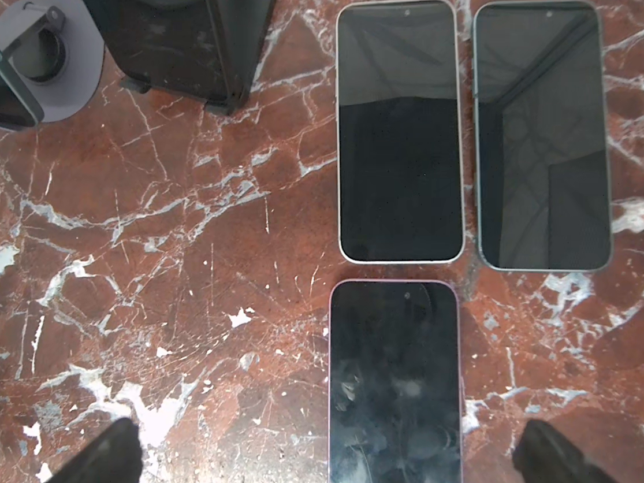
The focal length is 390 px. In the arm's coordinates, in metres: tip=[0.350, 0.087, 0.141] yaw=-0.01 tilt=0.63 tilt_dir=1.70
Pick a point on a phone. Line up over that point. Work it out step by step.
Phone: pixel (398, 118)
Going straight down, the gripper lands at: (342, 348)
Error right in the image ≈ 0.035 m
Error up in the image ≈ 0.123 m
Image right, in the arm's axes = (cos(yaw), sin(yaw)) = (cos(-0.01), sin(-0.01)) = (1.000, -0.010)
Image up, in the arm's axes = (-sin(yaw), cos(yaw)) = (0.010, 1.000)
Move = error right × image right + error up × image up = 0.035 × (1.000, -0.010) + 0.123 × (0.010, 1.000) = (0.036, 0.123) m
Target = tip + move = (0.350, 0.087) + (0.036, 0.123) = (0.386, 0.210) m
Distance to move = √(0.036² + 0.123²) = 0.128 m
Lined up before moving (within 0.02 m)? 0.128 ≥ 0.02, so no
